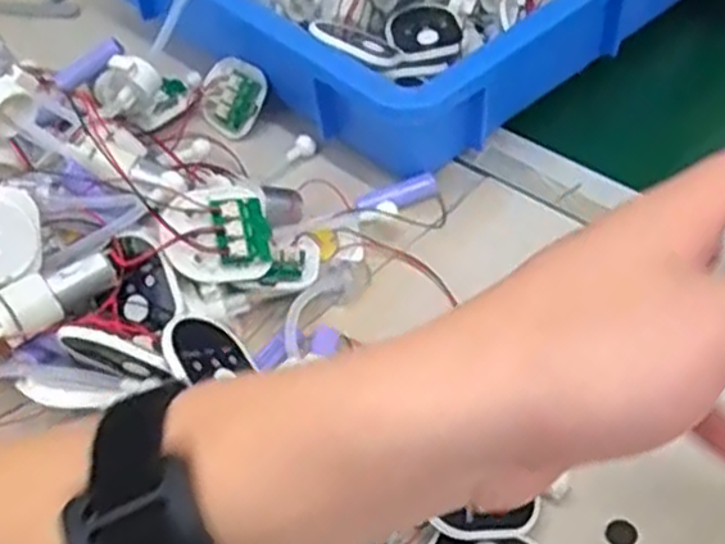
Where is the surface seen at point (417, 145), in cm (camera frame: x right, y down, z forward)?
(3.4, -7.8, 56.2)

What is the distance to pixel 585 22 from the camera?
1.951 ft

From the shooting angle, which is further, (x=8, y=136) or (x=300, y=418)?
(x=8, y=136)

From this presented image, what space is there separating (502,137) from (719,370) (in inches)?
16.39

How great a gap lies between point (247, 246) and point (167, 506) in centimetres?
26.6

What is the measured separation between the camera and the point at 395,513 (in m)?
0.230

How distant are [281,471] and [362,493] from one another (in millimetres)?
20

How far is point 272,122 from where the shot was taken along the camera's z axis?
2.093ft

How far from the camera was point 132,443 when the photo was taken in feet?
0.763

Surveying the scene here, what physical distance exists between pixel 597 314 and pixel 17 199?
0.326 metres

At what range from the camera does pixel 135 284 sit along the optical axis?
18.54 inches

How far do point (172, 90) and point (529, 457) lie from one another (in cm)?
50.9

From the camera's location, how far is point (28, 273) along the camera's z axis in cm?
45.6

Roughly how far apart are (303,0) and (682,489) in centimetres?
44.5

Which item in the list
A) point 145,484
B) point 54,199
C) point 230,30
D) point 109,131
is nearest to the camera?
point 145,484

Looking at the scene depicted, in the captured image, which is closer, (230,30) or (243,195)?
(243,195)

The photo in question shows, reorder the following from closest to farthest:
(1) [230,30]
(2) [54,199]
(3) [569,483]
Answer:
(3) [569,483] → (2) [54,199] → (1) [230,30]

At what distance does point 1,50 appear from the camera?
53.2 centimetres

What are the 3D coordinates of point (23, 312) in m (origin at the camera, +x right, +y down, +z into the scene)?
(-0.163, 0.020, 0.449)

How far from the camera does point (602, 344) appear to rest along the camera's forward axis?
202 millimetres

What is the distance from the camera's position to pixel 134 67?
564mm

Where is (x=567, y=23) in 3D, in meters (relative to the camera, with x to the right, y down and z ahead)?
(0.130, -0.158, 0.575)
